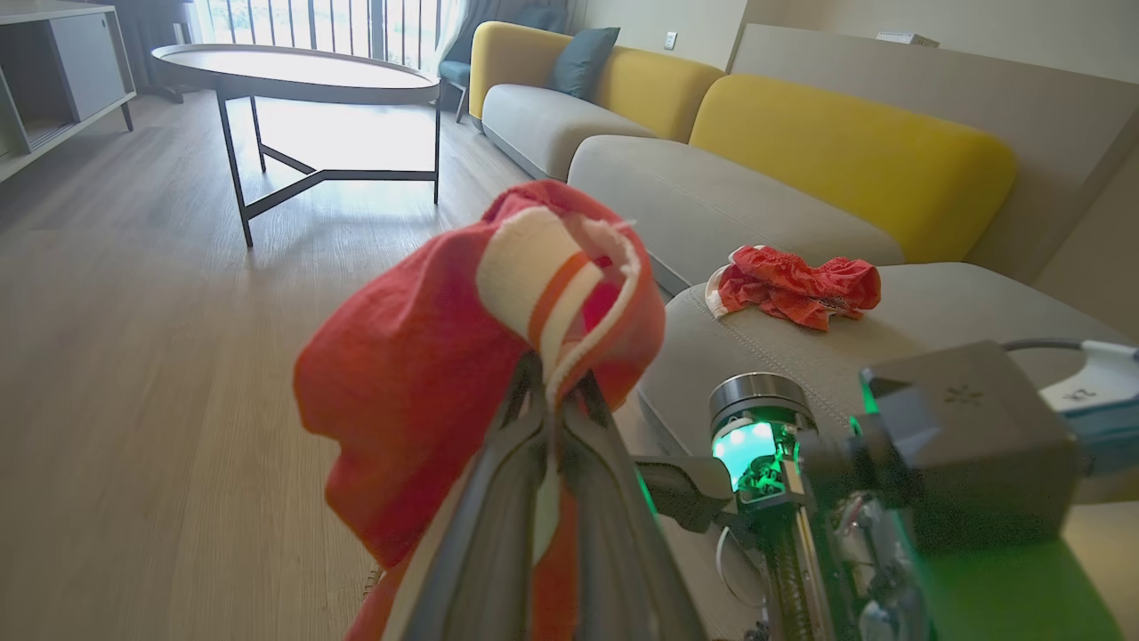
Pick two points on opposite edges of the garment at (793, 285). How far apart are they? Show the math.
Real size ~ 9.7 cm
Endpoints: (790, 318), (797, 256)
Size in pixels = sqrt((797 - 790)**2 + (318 - 256)**2) = 62 px
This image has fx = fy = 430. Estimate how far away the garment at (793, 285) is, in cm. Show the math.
Distance from the camera = focal length * real size / size in pixels = 430 * 9.7 / 62 = 67.3 cm
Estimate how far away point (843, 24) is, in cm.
202.2
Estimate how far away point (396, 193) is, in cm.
176.7
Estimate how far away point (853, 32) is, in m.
1.99
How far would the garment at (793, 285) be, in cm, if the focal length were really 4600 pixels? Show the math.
Distance from the camera = focal length * real size / size in pixels = 4600 * 9.7 / 62 = 719.7 cm
